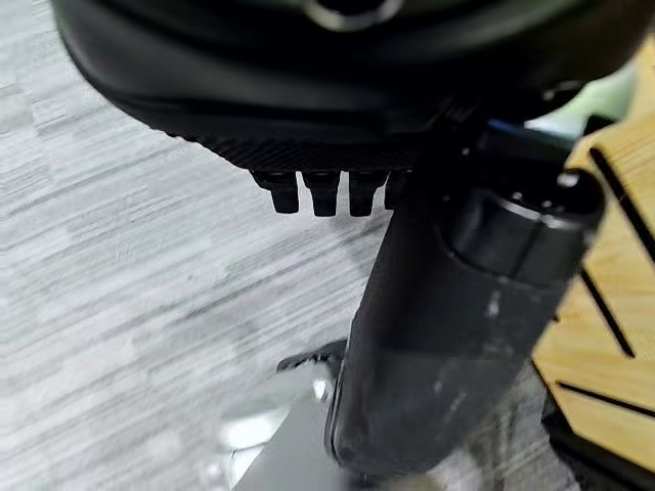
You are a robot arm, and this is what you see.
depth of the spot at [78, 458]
51.9 cm.
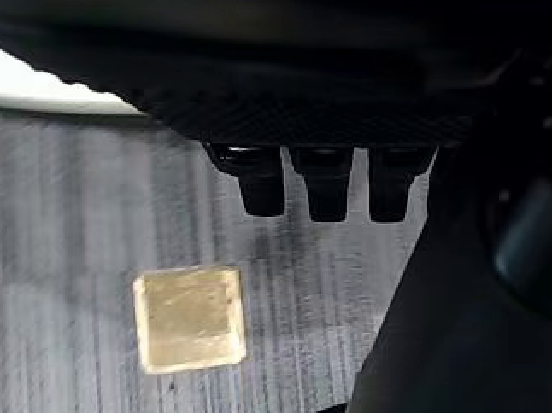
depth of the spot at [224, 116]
7.9 cm.
